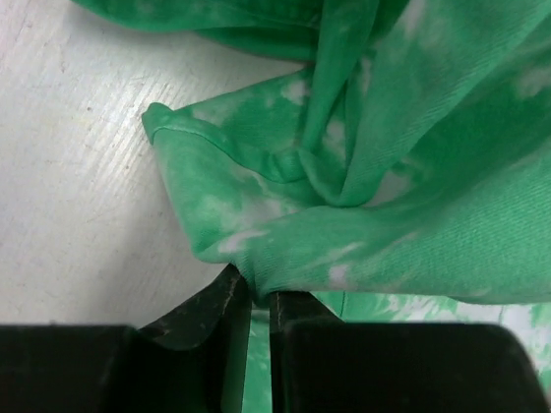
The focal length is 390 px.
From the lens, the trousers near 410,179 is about 16.2 centimeters away.
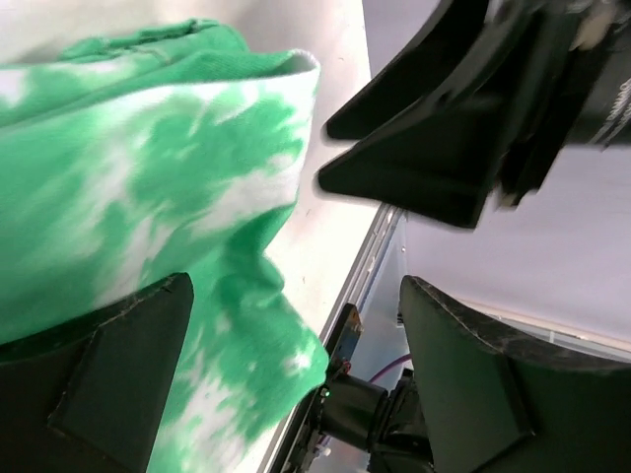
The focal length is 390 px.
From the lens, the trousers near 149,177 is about 11.0 centimeters away.
